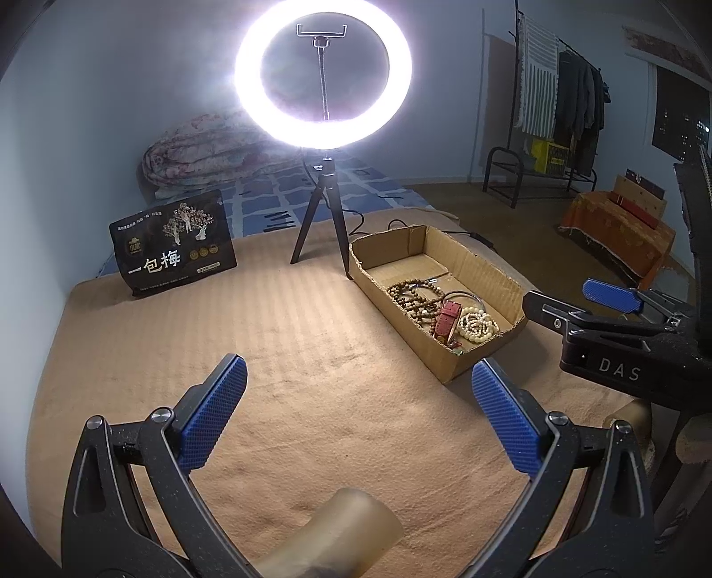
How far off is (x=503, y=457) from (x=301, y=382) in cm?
24.8

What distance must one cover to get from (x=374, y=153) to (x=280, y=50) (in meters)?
1.513

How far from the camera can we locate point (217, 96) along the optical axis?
0.952 metres

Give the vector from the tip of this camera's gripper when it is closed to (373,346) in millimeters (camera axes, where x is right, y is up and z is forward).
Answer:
(21, -50, 216)

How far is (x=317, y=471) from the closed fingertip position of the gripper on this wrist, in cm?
17.8

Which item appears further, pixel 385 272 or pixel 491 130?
pixel 491 130

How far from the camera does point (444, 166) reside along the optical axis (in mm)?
1905

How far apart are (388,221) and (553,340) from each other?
443mm

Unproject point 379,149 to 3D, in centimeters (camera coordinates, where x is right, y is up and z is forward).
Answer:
(14.8, 87.4, 167.3)

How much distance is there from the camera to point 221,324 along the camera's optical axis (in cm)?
37.2

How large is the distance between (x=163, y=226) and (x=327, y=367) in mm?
376

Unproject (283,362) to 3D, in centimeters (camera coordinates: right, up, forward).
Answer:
(-9.2, -10.3, 32.5)

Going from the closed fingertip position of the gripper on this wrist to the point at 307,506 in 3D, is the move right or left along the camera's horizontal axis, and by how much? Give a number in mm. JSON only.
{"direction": "left", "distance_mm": 45}

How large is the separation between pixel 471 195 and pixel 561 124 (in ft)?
3.601

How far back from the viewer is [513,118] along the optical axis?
4.584 feet

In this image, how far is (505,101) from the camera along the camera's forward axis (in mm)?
1669

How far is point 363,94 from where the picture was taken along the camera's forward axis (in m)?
0.344

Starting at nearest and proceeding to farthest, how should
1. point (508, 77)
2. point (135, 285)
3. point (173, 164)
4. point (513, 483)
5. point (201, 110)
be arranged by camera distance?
point (513, 483) → point (135, 285) → point (173, 164) → point (201, 110) → point (508, 77)

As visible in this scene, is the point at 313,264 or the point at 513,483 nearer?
the point at 513,483

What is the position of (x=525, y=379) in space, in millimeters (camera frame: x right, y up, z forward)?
(220, -128, 293)

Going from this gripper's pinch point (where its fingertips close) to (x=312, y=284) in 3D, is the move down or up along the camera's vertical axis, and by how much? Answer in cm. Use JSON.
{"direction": "up", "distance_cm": 2.9}

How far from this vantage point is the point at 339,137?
379 millimetres

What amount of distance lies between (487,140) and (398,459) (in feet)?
7.699

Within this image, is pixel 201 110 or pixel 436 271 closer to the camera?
pixel 436 271

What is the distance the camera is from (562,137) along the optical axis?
1578mm

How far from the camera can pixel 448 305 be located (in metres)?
0.315

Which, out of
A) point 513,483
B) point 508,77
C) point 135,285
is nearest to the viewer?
point 513,483
